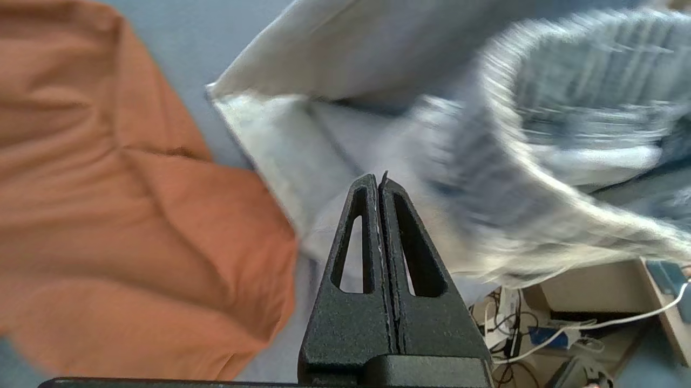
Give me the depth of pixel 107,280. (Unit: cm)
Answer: 29.9
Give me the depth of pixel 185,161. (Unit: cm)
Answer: 36.2
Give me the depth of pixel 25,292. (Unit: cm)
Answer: 26.6
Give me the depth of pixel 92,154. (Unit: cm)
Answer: 34.1
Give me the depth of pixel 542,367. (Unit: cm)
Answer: 134.9
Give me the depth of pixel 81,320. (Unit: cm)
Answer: 28.7
